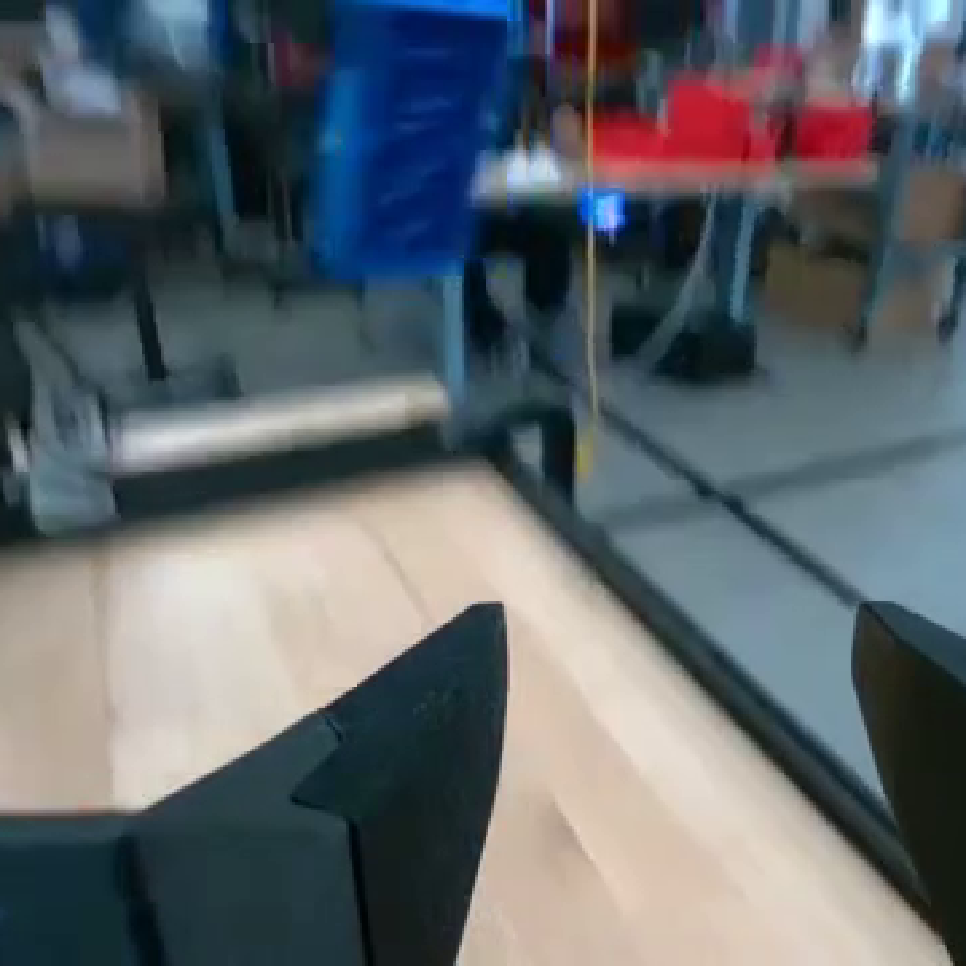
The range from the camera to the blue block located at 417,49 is 7 inches.
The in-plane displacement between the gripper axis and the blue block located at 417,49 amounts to 2 inches to the left and 3 inches up.
